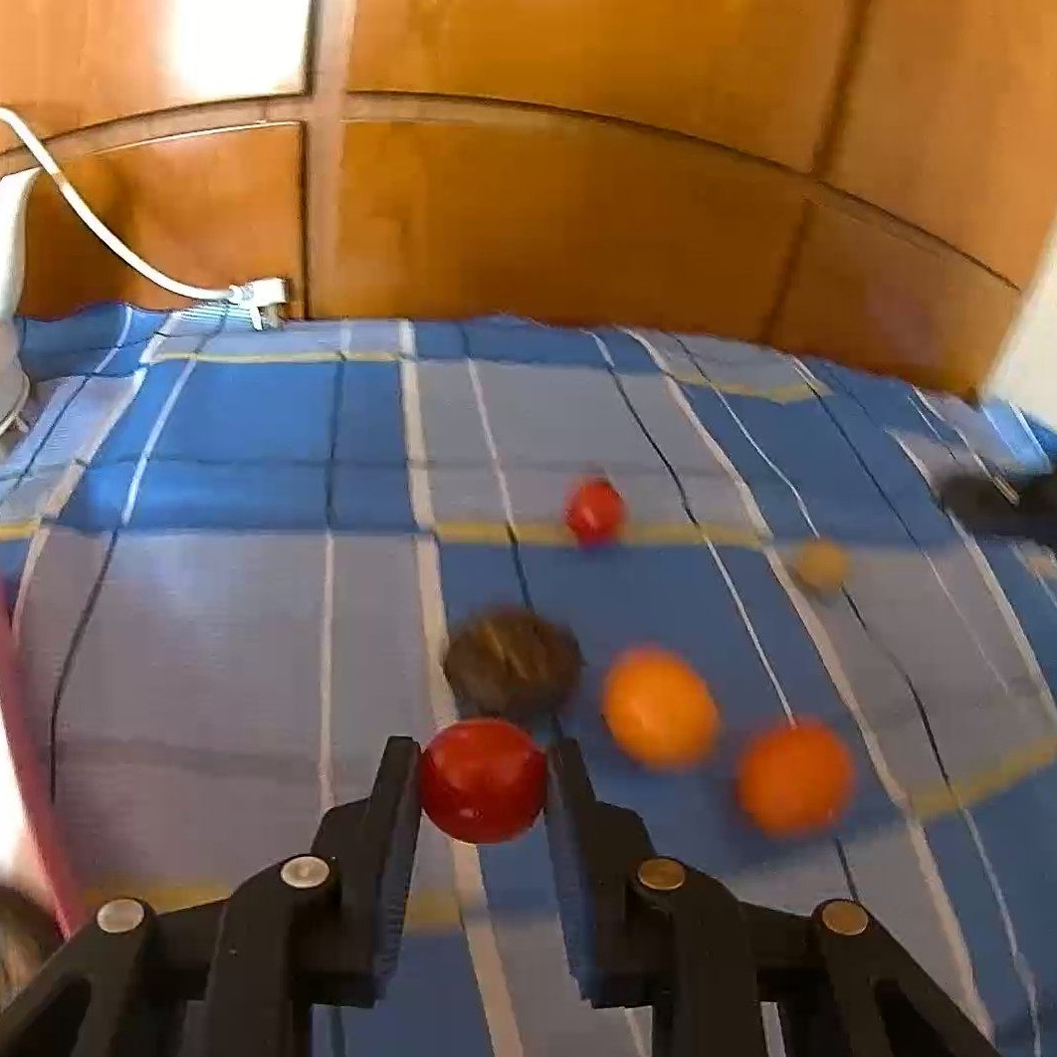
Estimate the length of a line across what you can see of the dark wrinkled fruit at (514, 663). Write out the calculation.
Real size ≈ 4.5 cm
Endpoints: (447, 651), (579, 675)
Apparent size = √((579 - 447)² + (675 - 651)²) = 134 px
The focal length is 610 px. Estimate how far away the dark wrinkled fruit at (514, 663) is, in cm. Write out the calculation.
Depth = focal length · real size / apparent size = 610 · 4.5 / 134 = 20.5 cm
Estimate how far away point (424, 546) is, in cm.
25.5
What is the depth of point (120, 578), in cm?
21.7
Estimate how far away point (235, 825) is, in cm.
16.5
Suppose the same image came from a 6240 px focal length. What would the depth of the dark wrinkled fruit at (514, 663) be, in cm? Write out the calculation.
Depth = focal length · real size / apparent size = 6240 · 4.5 / 134 = 209.6 cm
